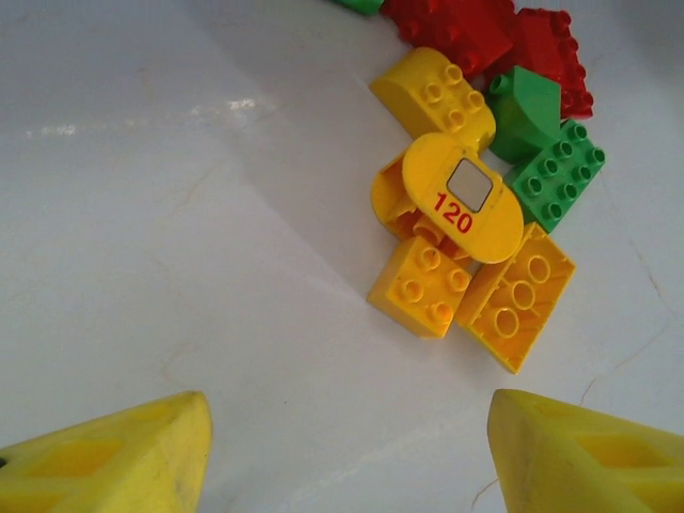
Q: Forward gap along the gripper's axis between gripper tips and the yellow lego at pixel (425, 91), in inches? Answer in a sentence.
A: Along the tool axis, the yellow lego at pixel (425, 91) sits beyond the tool tip by 5.2 inches.
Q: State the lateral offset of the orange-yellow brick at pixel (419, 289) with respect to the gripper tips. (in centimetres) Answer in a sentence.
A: The TCP must translate sideways to align with the orange-yellow brick at pixel (419, 289), by 2.9 centimetres right.
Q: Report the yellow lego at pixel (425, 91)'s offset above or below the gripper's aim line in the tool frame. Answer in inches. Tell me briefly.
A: Move the gripper 2.3 inches up.
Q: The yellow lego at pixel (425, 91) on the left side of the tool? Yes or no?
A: No.
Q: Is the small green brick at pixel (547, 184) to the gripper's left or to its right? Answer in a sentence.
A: Relative to the gripper, the small green brick at pixel (547, 184) is on the right.
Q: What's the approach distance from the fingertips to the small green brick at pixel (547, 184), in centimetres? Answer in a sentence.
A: Along where the gripper points, the separation between its tips and the small green brick at pixel (547, 184) is 13.3 centimetres.
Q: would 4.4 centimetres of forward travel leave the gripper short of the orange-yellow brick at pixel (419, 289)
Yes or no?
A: Yes.
